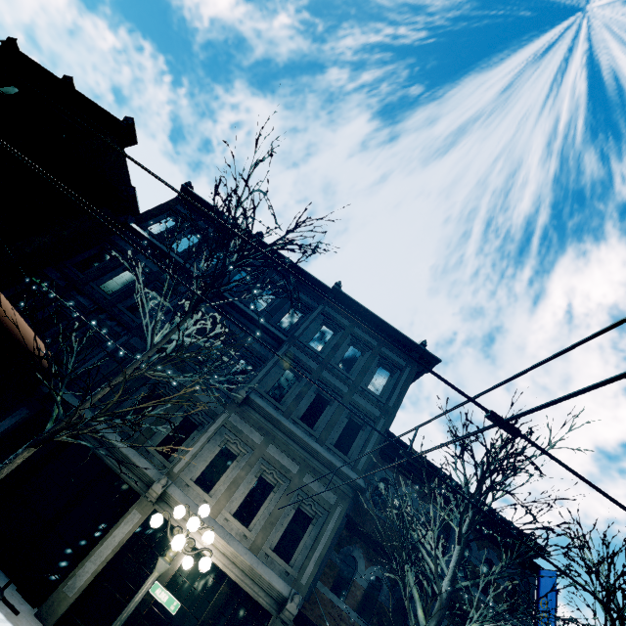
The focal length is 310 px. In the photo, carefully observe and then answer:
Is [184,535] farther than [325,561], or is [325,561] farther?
[325,561]

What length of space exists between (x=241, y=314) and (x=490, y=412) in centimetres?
1258

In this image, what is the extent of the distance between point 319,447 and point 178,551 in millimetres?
6089

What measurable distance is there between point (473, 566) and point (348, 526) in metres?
4.81

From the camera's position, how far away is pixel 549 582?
1063 cm

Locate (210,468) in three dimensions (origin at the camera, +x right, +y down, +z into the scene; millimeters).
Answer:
(-3386, 5135, 10367)

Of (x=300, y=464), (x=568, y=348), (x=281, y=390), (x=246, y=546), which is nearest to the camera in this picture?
(x=568, y=348)

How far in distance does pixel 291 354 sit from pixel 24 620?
9.90 m

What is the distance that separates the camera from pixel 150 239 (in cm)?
1487

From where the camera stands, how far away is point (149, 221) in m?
16.0

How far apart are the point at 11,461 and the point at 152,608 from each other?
5.37 metres

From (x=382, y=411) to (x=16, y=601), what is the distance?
11760 mm

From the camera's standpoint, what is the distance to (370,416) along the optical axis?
504 inches

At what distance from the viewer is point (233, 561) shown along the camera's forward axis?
353 inches

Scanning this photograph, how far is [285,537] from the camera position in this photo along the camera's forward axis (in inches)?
388

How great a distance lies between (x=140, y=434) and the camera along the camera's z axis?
1044 centimetres

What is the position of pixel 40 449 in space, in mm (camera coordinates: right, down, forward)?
(-8390, 4203, 9641)

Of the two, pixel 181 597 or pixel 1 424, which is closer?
pixel 181 597

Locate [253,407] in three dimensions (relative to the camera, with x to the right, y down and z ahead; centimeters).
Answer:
(-219, 349, 1156)

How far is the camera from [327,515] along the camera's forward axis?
412 inches

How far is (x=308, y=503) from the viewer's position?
10.5 meters

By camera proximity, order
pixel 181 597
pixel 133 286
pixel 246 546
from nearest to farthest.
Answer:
1. pixel 181 597
2. pixel 246 546
3. pixel 133 286

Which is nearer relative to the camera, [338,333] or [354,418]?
[354,418]
